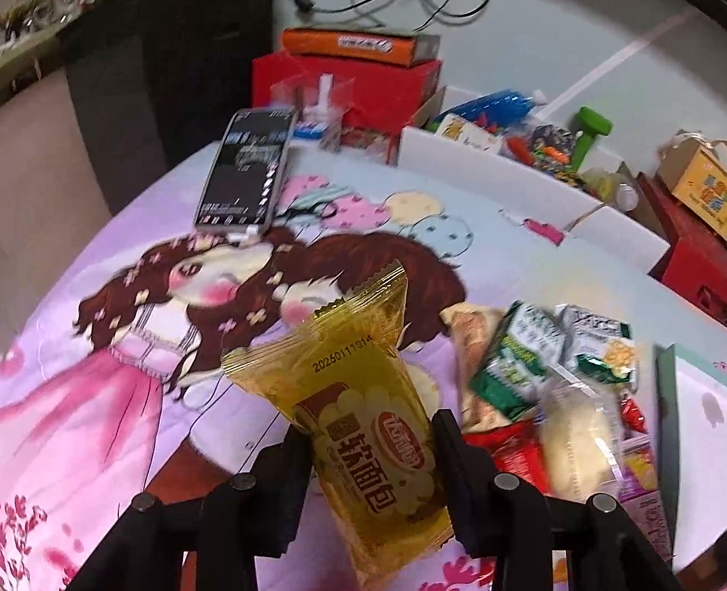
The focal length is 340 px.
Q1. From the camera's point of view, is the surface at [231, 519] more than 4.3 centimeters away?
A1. yes

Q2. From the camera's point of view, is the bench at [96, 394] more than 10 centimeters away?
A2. yes

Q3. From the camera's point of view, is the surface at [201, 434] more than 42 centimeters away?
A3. no

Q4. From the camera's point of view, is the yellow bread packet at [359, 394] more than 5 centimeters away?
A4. yes

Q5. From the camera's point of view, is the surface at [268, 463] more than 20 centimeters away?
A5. no

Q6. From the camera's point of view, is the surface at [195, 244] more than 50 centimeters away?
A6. no

